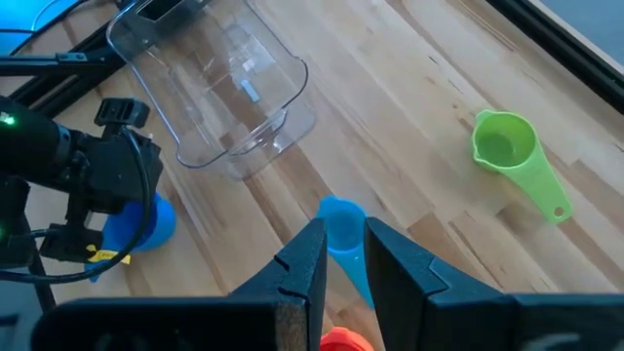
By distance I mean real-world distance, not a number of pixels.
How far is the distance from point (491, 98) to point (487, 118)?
0.06 metres

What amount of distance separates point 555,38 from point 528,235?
0.24 m

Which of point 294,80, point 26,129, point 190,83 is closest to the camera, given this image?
point 26,129

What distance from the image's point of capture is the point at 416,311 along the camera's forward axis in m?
0.06

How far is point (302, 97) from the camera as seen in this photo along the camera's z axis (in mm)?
443

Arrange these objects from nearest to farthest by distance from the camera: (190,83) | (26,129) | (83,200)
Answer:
(26,129) < (83,200) < (190,83)

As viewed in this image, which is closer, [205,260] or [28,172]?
[28,172]

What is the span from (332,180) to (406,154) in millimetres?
98

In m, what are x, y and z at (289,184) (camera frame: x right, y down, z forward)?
(-0.038, 0.010, 0.416)

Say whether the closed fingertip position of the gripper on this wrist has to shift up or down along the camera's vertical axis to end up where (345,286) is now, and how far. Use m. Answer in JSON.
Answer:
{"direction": "down", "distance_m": 0.111}

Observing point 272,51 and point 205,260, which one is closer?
point 205,260

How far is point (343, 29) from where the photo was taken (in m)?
0.46

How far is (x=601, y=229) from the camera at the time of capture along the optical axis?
0.34 metres

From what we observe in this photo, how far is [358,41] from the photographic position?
17.60 inches

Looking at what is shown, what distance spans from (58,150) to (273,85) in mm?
269

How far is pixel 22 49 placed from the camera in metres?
0.57

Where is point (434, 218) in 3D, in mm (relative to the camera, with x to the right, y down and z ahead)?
(137, 50, 372)

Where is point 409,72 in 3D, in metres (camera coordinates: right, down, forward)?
(0.121, -0.139, 0.421)

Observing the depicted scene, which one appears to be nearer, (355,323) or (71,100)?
(355,323)

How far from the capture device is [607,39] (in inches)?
14.77

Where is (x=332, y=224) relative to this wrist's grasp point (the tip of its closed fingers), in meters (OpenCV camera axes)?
(0.007, 0.038, 0.265)

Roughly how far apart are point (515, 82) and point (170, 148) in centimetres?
47.6

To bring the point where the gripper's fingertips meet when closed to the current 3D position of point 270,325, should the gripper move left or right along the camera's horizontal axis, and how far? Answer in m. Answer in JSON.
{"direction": "left", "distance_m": 0.016}

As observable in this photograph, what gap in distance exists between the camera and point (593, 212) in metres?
0.34

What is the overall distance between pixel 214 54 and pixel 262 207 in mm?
258

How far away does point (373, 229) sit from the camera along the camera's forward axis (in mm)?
94

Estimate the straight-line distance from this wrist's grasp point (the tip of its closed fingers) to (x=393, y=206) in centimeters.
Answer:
28.7
